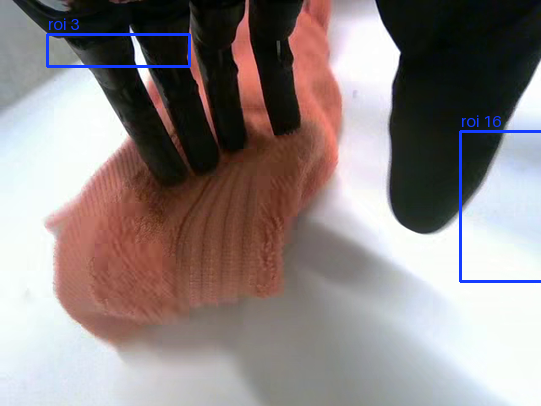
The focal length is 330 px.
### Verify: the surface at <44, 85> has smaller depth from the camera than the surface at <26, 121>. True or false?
False

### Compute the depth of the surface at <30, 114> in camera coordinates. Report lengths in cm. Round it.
57 cm

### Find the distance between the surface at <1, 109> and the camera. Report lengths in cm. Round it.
64 cm

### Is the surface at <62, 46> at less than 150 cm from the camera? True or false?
True

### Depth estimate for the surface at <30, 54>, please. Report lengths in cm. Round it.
64 cm

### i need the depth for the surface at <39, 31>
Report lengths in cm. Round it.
63 cm

